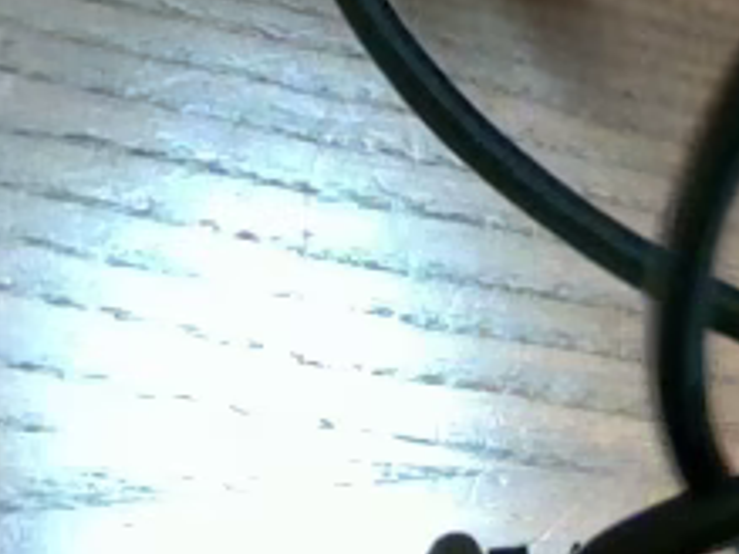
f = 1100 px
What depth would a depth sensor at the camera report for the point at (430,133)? 0.137 m
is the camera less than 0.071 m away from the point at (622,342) no
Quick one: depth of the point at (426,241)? 0.145 m
